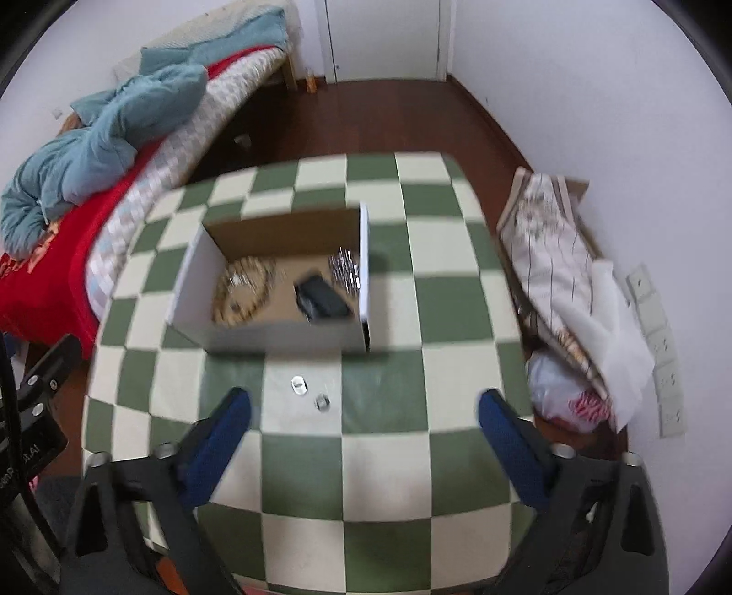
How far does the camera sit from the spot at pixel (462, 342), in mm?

268

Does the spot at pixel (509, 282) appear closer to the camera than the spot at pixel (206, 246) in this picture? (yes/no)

no

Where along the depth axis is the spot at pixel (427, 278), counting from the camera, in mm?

301

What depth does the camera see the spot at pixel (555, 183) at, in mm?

565

